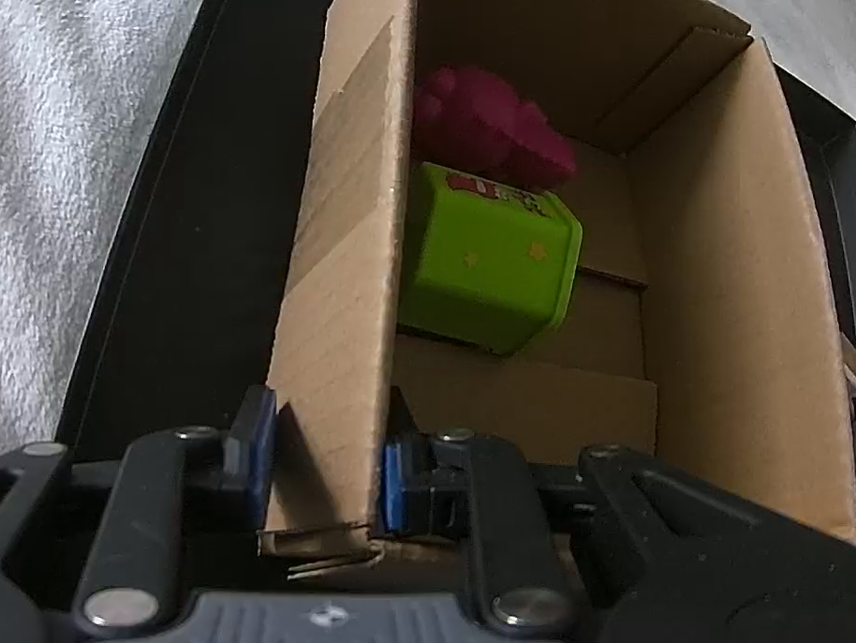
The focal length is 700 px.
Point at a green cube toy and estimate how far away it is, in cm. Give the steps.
Location: (488, 250)
Opposite edges: (463, 341), (503, 185)
Size in pixels = √((503 − 463)² + (341 − 185)²) = 161 px
True size ≈ 4.7 cm
Distance from the camera = focal length × true size / size in pixels = 700 × 4.7 / 161 = 20.4 cm
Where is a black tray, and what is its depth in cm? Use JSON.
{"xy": [182, 322], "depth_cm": 20.1}
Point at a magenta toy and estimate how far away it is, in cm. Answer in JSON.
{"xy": [473, 124], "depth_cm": 22.4}
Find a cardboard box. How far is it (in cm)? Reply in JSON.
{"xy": [697, 344], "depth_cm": 21.1}
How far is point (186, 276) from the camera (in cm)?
20.8
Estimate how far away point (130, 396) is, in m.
0.187
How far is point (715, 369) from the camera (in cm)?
19.8
